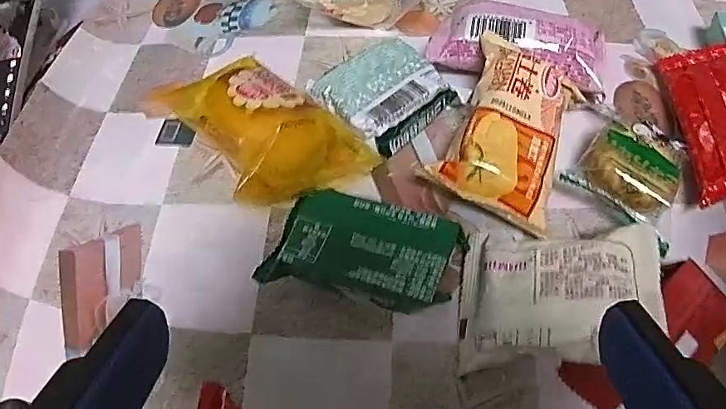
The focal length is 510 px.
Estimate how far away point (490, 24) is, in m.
0.28
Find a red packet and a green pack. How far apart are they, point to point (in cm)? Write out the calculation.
Red packet: pixel (717, 102), depth ≈ 24.8 cm
Green pack: pixel (380, 253), depth ≈ 20.6 cm
Offset in the image plane ≈ 20.7 cm
Depth offset = 24.8 - 20.6 = 4.2 cm
Straight-line distance = √(offset in the image plane² + depth offset²) = √(20.7² + 4.2²) = 21.1 cm
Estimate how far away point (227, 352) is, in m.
0.21
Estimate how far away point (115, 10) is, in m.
0.35
